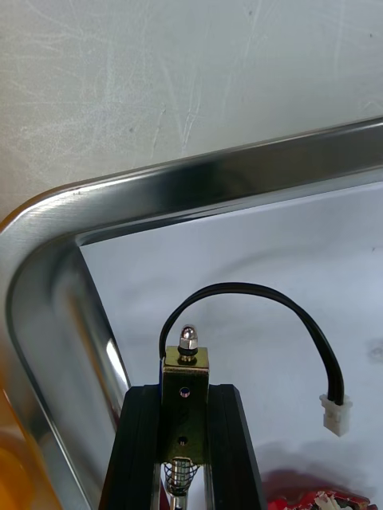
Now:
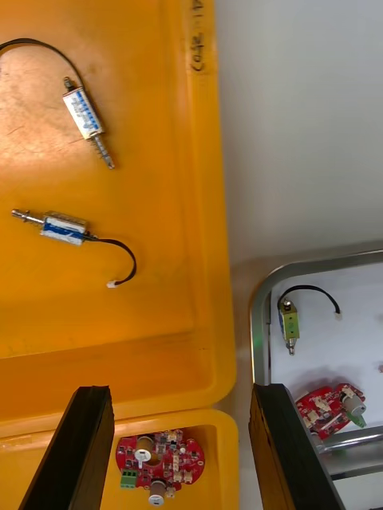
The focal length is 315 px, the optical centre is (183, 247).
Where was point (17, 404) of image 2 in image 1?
out of view
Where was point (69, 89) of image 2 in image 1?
out of view
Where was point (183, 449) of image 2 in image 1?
out of view
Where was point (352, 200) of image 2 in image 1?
[265, 19]
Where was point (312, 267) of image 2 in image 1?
[127, 201]
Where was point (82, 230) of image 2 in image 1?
out of view
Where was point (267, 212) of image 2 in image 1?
[31, 75]
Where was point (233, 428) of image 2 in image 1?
out of view
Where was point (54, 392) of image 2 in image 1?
out of view
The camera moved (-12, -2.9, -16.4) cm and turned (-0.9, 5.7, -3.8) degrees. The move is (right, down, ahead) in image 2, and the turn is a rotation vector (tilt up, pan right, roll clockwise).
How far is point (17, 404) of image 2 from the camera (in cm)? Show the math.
In image 1: out of view, so can't triangulate
Depth ≈ 22.7 cm
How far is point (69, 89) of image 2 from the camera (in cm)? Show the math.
In image 1: out of view, so can't triangulate
Depth ≈ 20.7 cm
